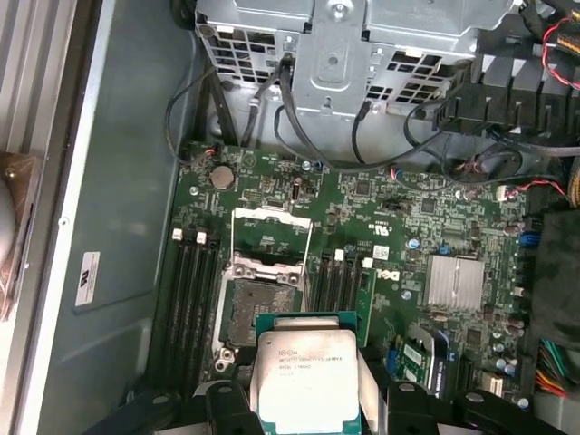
Query: Okay, the point at (x=565, y=350) versus the point at (x=66, y=114): which one's closer to the camera?
Result: The point at (x=66, y=114) is in front.
Query: Identify the one closer to the camera: the point at (x=390, y=345) or the point at (x=574, y=256).
Result: It looks like the point at (x=574, y=256) is nearer.
Query: Tell me the distance from the camera to the point at (x=403, y=196). Roughly is fine.
Result: Looks like 313 mm.
Query: Estimate how far from the lens the point at (x=439, y=305) is. Roughly is fine.
Result: Estimated at 303 mm.
Query: Is distance camera to the point at (x=401, y=195) smaller than 210 mm?
Result: No
Query: distance between the point at (x=401, y=195) and the point at (x=565, y=350)? Roughly is fine.
Result: My estimate is 169 mm.
